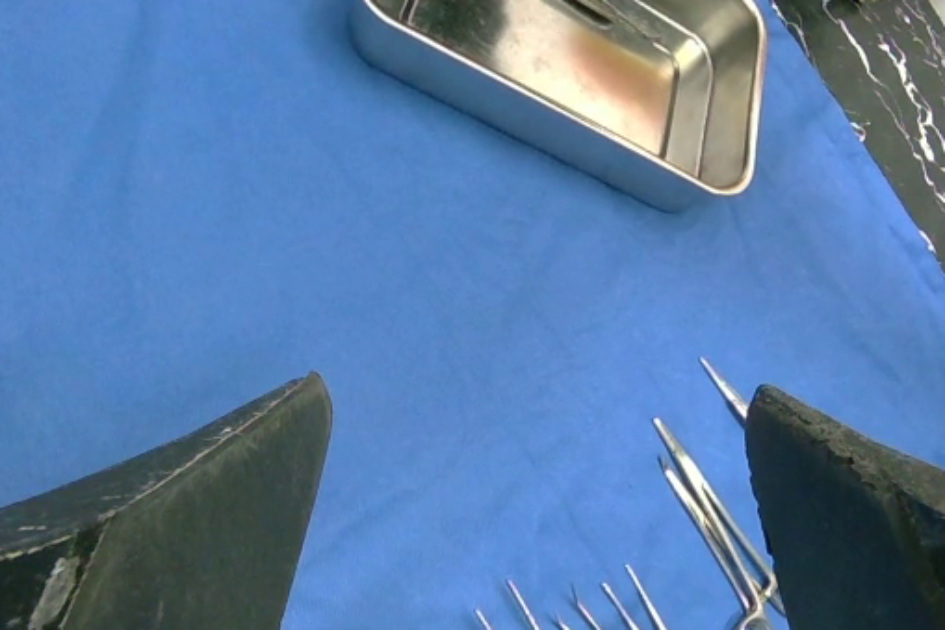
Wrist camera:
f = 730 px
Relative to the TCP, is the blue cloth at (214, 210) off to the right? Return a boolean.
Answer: false
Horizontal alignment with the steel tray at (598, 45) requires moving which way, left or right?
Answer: Right, as far as I can tell.
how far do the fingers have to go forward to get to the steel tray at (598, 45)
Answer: 33.2 centimeters or so.
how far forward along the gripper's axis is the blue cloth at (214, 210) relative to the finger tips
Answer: It's 15.2 centimeters.
